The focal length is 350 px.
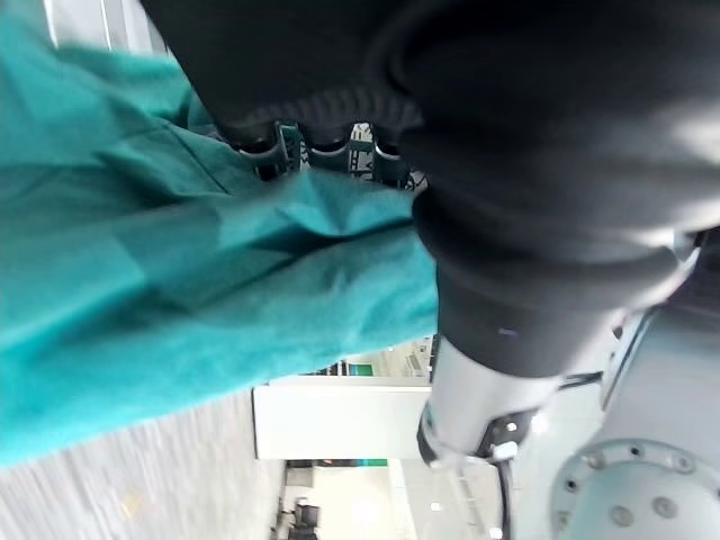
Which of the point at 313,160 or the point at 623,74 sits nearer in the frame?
the point at 623,74

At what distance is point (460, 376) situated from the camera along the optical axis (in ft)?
0.416

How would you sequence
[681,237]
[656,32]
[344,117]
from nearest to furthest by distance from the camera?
1. [656,32]
2. [344,117]
3. [681,237]

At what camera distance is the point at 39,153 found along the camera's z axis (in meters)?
0.147

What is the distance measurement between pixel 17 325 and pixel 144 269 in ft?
0.136

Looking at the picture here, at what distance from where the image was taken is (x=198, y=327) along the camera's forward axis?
5.72 inches

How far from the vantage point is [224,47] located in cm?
6.9

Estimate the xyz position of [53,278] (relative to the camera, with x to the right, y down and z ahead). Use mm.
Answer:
(-111, -4, 125)

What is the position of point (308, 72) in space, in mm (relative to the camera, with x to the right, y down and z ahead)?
(-12, -45, 74)

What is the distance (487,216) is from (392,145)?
0.222 ft

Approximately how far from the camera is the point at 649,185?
0.057m

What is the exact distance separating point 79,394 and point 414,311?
145mm

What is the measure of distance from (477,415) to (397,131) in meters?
0.106

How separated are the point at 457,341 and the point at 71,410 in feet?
0.533

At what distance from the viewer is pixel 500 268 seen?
7.6 cm

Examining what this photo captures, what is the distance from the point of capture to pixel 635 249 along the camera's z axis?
0.071 metres

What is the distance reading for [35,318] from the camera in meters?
0.121

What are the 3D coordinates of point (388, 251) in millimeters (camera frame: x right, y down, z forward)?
(9, -16, 144)

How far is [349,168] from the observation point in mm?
160

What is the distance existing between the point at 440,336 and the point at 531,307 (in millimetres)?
50

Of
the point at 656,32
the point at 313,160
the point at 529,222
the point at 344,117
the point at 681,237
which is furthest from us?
the point at 681,237

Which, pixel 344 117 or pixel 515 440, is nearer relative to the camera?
pixel 344 117

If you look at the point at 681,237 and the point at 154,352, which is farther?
the point at 681,237
